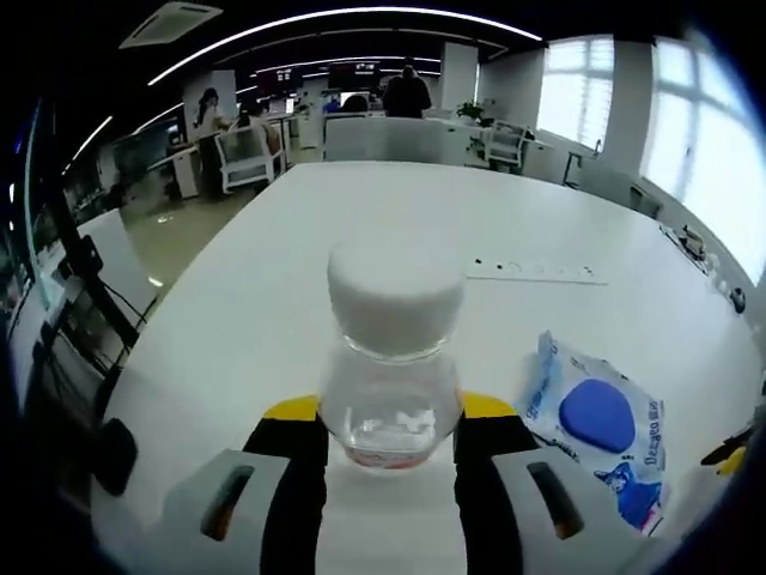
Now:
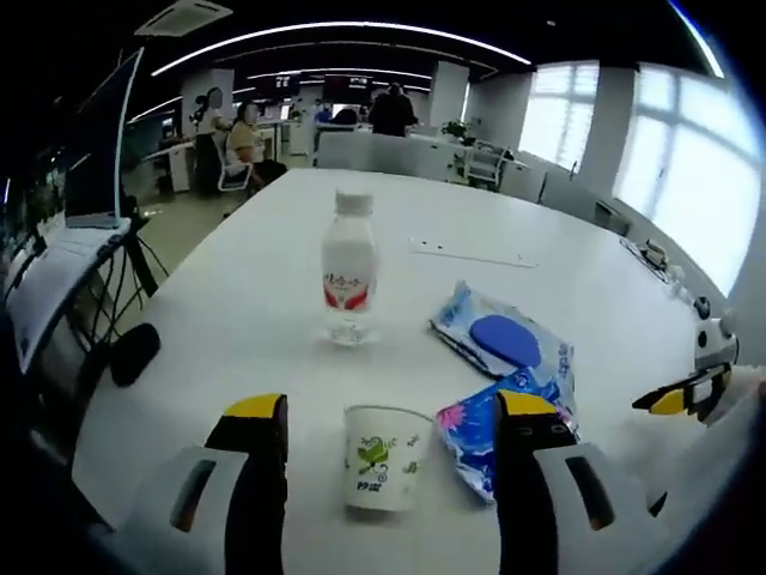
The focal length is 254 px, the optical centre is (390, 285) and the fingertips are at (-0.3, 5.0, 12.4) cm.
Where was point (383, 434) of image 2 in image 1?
out of view
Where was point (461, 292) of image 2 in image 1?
[547, 352]
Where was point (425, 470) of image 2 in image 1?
out of view
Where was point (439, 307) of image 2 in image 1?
[523, 383]
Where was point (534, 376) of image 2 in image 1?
[633, 472]
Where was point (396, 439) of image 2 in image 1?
out of view
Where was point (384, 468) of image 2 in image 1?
out of view
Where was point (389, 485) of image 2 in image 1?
out of view
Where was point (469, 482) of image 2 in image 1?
out of view
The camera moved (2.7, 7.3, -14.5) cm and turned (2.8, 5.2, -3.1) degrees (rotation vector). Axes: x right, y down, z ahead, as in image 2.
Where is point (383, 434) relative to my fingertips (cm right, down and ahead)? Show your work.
Match in image 1: out of view, so can't triangulate
Depth ≈ 15.7 cm
Right of the camera ≈ -0.5 cm
Down from the camera ≈ 10.5 cm
From the fingertips = (right, down, depth) - fingertips = (-0.5, 10.5, 15.7) - (-0.3, 5.0, 12.4) = (-0.2, 5.5, 3.3) cm
Between the fingers? no
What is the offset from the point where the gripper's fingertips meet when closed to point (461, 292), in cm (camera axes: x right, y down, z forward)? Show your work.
Match in image 1: (547, 352)
Lens distortion: too large to triangulate
Depth ≈ 35.8 cm
Right of the camera ≈ 10.2 cm
Down from the camera ≈ 1.0 cm
From the fingertips = (right, down, depth) - fingertips = (10.2, 1.0, 35.8) - (-0.3, 5.0, 12.4) = (10.5, -4.0, 23.4) cm
Between the fingers? no
